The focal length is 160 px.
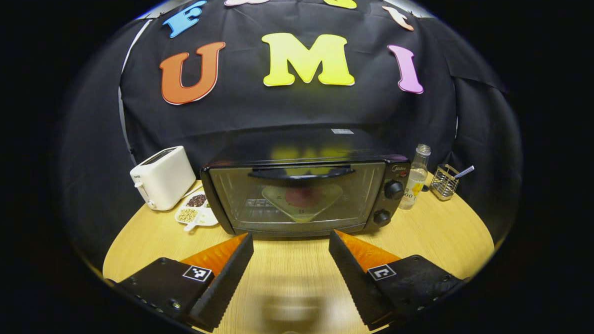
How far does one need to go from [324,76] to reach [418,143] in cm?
54.3

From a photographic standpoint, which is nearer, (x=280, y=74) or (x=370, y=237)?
(x=370, y=237)

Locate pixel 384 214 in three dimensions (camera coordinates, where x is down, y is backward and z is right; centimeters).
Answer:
(9.5, -24.0, 15.5)

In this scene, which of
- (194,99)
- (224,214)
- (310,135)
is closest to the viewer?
(224,214)

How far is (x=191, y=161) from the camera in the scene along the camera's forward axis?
20.30 inches

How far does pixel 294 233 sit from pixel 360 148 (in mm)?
204

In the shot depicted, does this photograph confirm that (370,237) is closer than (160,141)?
Yes

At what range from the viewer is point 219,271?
73mm

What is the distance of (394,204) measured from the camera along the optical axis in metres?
0.232

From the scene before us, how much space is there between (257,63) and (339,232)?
599 mm

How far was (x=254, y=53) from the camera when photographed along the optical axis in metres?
0.420

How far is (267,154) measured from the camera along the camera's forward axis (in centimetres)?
22.9

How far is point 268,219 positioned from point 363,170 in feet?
0.570

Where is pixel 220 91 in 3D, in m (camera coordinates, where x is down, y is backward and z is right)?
(-0.305, -0.458, -0.266)

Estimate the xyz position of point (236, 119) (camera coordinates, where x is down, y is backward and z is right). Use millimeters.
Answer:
(-189, -504, -208)

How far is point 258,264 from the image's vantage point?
0.750ft

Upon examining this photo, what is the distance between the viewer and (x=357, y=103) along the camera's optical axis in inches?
20.56

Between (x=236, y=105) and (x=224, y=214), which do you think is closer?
(x=224, y=214)

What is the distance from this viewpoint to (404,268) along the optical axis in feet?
0.195

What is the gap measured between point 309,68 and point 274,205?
0.522 meters

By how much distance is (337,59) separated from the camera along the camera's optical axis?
1.486 ft

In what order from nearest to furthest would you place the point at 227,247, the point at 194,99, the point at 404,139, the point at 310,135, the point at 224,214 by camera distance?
1. the point at 227,247
2. the point at 224,214
3. the point at 310,135
4. the point at 194,99
5. the point at 404,139

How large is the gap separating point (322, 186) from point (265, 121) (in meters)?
0.394
